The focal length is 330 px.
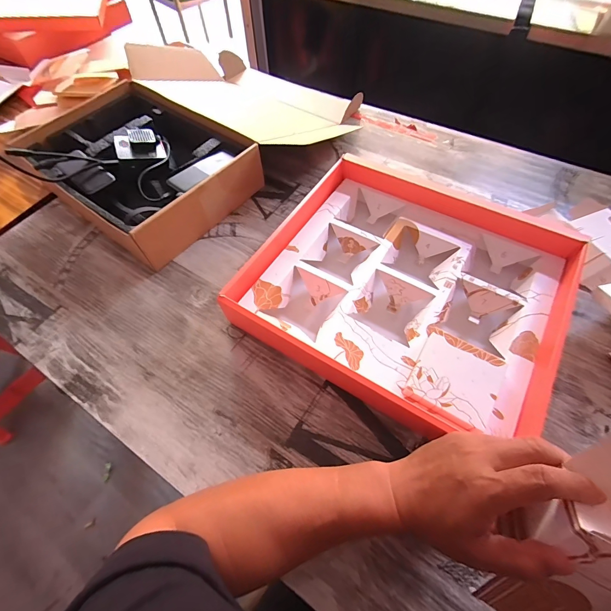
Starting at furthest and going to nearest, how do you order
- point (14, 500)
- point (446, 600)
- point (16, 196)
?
1. point (14, 500)
2. point (16, 196)
3. point (446, 600)

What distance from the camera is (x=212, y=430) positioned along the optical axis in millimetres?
393

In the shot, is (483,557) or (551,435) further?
(551,435)

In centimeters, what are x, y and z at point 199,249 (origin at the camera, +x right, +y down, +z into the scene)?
(-17.5, -9.3, 54.0)

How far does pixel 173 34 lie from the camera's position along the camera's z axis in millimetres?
2205

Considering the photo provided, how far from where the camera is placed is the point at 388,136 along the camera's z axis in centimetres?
67.4

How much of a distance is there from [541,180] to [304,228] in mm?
444

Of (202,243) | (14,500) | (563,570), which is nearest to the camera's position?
(563,570)

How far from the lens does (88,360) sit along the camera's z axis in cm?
44.7

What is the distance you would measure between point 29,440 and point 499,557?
141.9 centimetres

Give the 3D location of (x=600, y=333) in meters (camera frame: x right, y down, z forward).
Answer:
(0.398, 0.038, 0.441)

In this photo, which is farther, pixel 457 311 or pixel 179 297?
pixel 179 297

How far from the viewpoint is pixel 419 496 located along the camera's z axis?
0.269 meters

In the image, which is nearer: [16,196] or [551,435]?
[551,435]

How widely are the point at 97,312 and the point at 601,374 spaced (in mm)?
692

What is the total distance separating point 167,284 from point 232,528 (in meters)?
0.354

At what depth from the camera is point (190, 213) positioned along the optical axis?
0.508 metres

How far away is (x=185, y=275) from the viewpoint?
0.514 m

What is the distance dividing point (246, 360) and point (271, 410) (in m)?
0.075

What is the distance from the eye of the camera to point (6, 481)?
3.501ft

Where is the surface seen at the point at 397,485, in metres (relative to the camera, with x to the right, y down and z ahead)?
(0.081, 0.158, 0.288)

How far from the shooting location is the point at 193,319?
0.471 meters

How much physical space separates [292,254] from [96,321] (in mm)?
302
